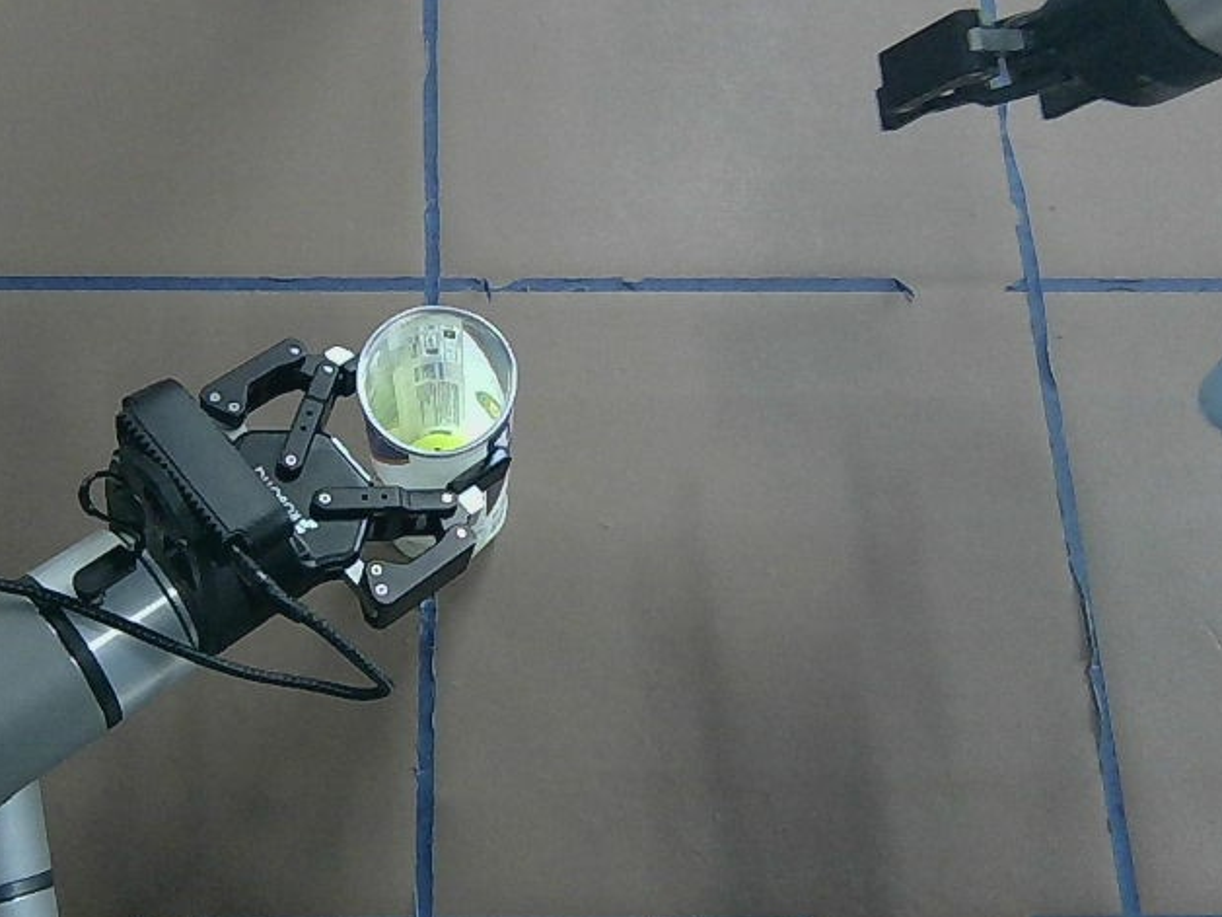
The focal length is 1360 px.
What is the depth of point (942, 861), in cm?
76.9
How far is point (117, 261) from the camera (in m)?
0.899
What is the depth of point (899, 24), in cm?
97.5
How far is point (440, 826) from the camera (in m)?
0.776
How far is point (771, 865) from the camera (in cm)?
76.8
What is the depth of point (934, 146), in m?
0.937
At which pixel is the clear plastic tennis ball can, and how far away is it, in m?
(436, 372), 0.714 m
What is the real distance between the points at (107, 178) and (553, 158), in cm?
30.4
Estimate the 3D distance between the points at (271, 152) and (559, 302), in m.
0.225
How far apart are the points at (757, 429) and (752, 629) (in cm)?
12.9
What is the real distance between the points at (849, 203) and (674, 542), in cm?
27.5
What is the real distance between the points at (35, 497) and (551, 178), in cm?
39.9
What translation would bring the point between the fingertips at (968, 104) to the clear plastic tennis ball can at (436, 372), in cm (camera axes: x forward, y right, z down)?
2.6, -26.9, 13.4
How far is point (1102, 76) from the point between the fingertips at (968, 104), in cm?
13.5
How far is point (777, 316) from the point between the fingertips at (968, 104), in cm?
22.8
